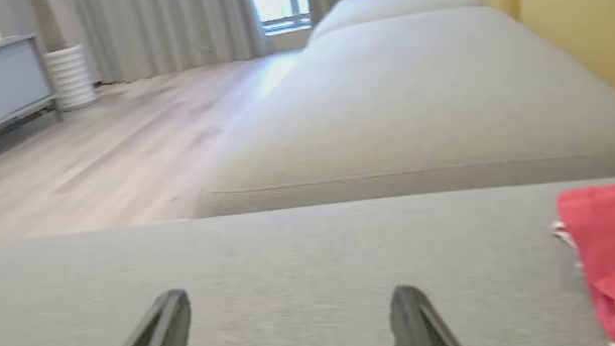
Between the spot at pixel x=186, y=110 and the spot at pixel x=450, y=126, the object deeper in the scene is the spot at pixel x=186, y=110.
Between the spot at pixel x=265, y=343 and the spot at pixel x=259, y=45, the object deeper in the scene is the spot at pixel x=259, y=45.
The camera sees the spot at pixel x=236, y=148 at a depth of 26.4 in.
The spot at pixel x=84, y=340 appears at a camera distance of 10.6 in.
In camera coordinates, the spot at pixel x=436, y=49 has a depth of 36.6 in.
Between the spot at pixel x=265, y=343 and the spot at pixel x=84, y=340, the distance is 4.4 in.
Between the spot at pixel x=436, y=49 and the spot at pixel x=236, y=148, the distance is 17.6 in.
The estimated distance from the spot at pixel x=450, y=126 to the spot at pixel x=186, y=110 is 85.6 in.
